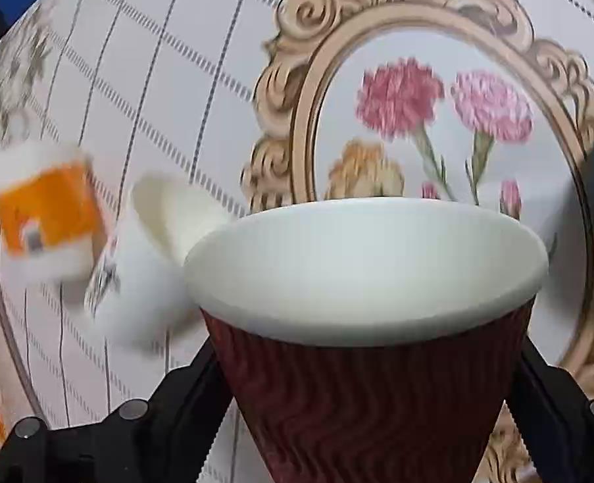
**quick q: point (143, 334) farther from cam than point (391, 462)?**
yes

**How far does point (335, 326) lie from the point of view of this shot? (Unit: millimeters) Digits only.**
61

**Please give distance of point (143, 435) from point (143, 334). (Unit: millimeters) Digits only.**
162

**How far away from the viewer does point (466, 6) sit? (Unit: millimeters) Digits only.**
196

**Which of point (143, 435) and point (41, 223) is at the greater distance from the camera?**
point (41, 223)

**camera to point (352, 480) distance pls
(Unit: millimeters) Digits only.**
79

